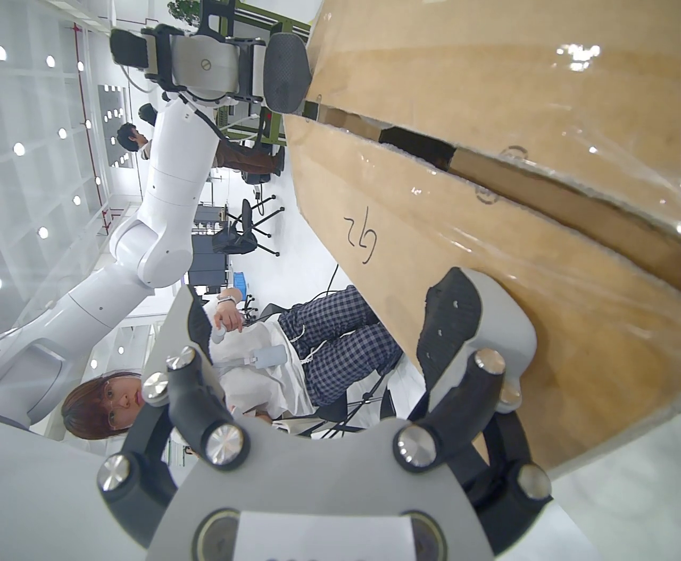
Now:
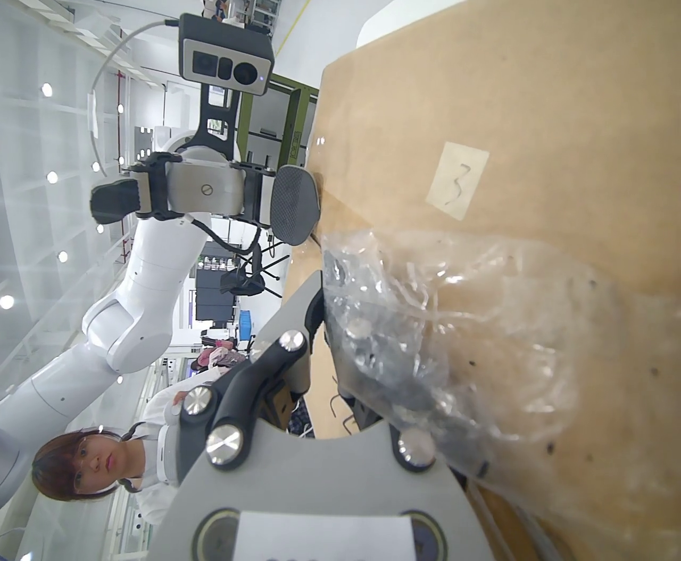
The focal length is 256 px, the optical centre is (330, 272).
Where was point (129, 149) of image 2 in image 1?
[94, 110]
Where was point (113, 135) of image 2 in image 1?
[76, 96]
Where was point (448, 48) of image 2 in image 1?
out of view
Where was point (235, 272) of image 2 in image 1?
[226, 232]
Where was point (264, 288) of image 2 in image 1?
[256, 245]
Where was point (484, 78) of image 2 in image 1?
out of view
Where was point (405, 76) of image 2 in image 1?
out of view
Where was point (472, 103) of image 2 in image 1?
out of view
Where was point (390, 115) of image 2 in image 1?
out of view
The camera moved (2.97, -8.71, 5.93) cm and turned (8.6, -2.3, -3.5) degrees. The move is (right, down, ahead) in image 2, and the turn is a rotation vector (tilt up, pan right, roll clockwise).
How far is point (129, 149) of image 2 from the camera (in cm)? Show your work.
Same point in image 1: (94, 110)
Lens distortion: too large to triangulate
Estimated depth ≈ 536.9 cm
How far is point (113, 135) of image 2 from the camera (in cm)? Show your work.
Same point in image 1: (76, 96)
Lens distortion: too large to triangulate
Estimated depth ≈ 513.9 cm
